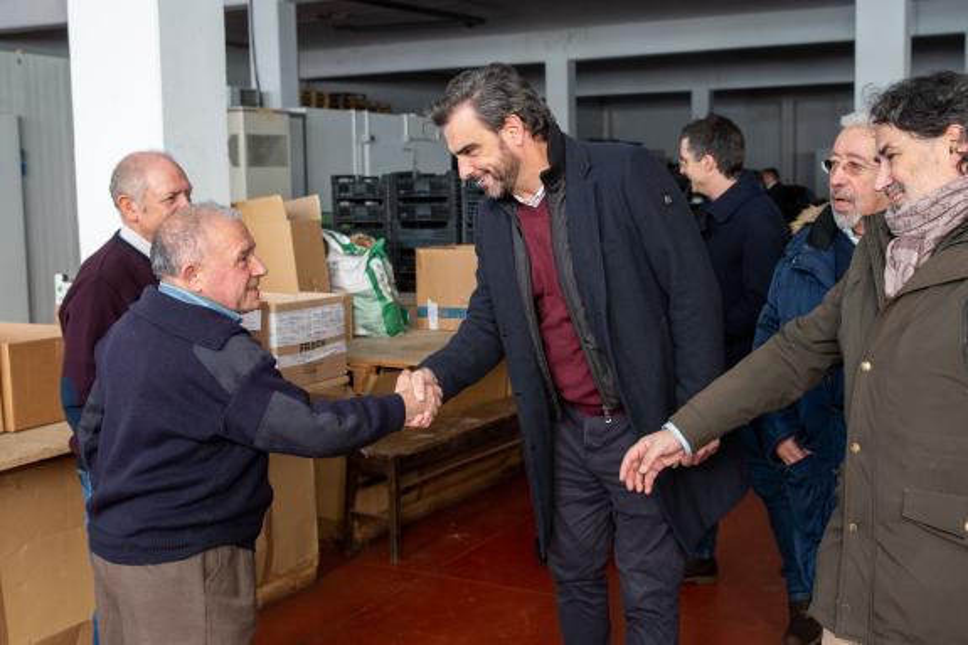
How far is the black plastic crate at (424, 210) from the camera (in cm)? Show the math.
Edges: (391, 212), (457, 211)
True span ≈ 38.0 cm
Span in pixels = √((457 - 391)² + (212 - 211)²) = 66 px
Focal length ≈ 1080 px
Depth = focal length · true span / span in pixels = 1080 · 38.0 / 66 = 621.8 cm
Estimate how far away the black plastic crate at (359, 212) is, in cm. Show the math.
Edges: (332, 213), (387, 212)
True span ≈ 33.4 cm
Span in pixels = √((387 - 332)² + (213 - 212)²) = 55 px
Depth = focal length · true span / span in pixels = 1080 · 33.4 / 55 = 655.9 cm
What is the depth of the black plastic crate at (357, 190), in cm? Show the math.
Edges: (330, 188), (384, 188)
True span ≈ 32.7 cm
Span in pixels = 384 - 330 = 54 px
Depth = focal length · true span / span in pixels = 1080 · 32.7 / 54 = 654.0 cm
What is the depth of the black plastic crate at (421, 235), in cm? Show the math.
Edges: (390, 236), (459, 235)
True span ≈ 39.3 cm
Span in pixels = √((459 - 390)² + (236 - 235)²) = 69 px
Depth = focal length · true span / span in pixels = 1080 · 39.3 / 69 = 615.1 cm
